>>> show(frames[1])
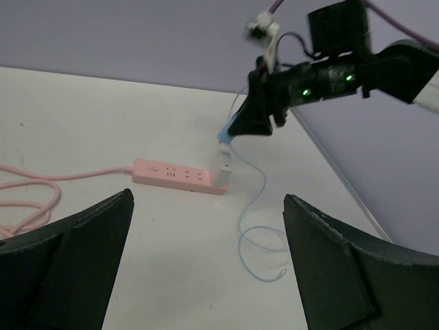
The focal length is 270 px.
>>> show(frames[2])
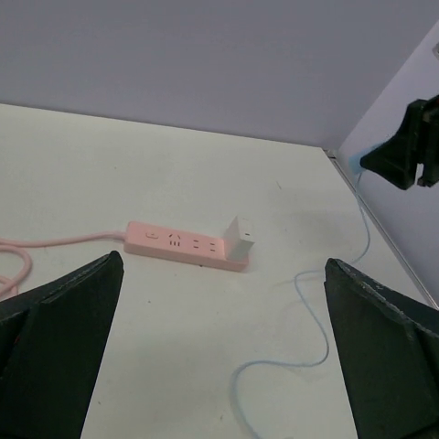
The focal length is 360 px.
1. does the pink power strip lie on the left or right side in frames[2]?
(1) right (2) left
(2) left
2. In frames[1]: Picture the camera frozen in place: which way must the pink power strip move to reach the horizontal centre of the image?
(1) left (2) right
(2) right
